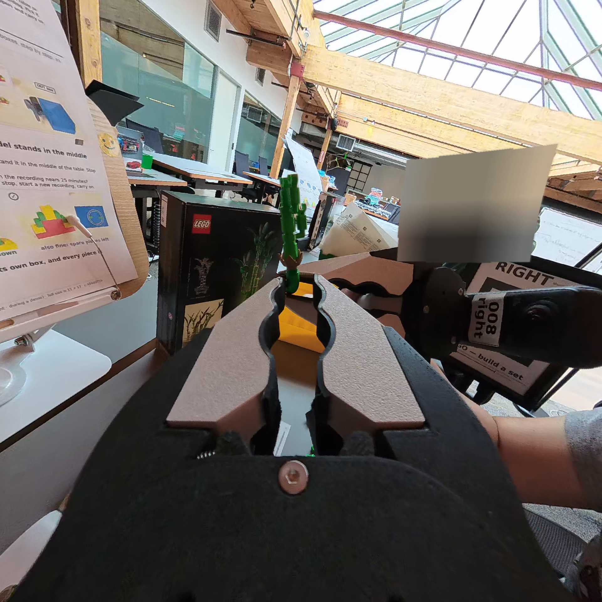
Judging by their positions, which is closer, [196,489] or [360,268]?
[196,489]

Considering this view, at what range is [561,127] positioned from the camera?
455.2 cm

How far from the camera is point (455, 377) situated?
667mm

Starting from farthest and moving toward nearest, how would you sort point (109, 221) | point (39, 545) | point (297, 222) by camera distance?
point (109, 221)
point (39, 545)
point (297, 222)

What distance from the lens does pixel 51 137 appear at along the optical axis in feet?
0.815

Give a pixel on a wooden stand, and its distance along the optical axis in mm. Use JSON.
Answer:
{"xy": [125, 216], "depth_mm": 332}

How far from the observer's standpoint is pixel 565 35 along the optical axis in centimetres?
451.0

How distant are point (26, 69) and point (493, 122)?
6.815 m

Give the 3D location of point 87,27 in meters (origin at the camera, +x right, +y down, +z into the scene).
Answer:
(-1.693, -2.170, 2.001)

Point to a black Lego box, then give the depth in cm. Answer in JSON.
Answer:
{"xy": [211, 254], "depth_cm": 35.5}

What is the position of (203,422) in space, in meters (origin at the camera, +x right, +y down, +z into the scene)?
(-0.025, 0.031, 0.064)

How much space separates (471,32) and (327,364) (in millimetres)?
7780

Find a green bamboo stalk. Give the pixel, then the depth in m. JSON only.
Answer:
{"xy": [291, 211], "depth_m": 0.129}

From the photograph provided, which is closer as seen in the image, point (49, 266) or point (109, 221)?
point (49, 266)

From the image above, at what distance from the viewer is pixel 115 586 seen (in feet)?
0.125

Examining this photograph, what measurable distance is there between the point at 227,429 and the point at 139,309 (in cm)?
54.3

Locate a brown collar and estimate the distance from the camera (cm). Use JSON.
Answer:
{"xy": [292, 259], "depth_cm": 14.0}

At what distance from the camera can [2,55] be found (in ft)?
0.703

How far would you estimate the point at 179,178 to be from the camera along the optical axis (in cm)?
210.4

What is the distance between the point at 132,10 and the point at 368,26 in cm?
407.0

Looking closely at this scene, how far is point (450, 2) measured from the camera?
15.783 ft
